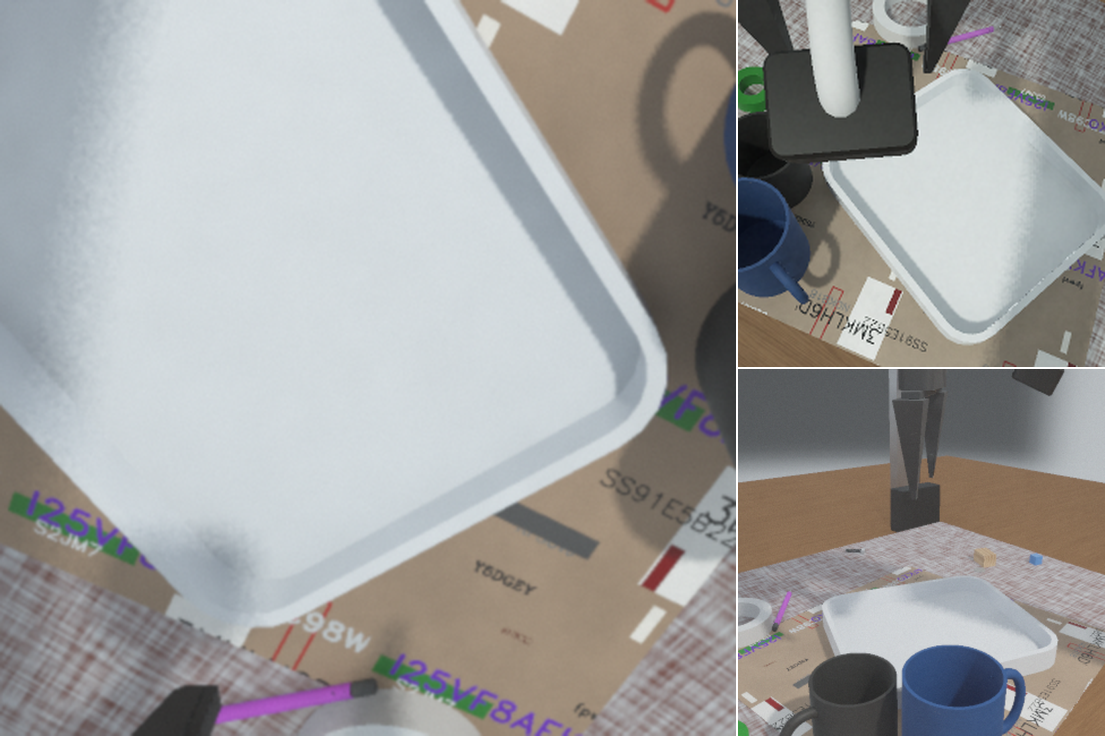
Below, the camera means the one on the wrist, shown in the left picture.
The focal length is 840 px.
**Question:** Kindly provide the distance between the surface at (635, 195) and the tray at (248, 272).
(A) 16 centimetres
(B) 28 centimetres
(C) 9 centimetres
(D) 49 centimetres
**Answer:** (A) 16 centimetres

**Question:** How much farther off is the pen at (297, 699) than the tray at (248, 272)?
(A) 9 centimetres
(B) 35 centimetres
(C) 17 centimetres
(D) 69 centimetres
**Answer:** (A) 9 centimetres

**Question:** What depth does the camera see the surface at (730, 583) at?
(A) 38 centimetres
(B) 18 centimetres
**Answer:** (A) 38 centimetres

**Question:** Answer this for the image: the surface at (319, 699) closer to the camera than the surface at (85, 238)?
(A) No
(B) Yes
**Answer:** (A) No

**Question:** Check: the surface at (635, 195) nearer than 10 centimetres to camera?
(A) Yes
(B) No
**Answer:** (B) No

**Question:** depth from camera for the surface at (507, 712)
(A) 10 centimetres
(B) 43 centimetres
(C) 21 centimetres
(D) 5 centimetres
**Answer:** (B) 43 centimetres

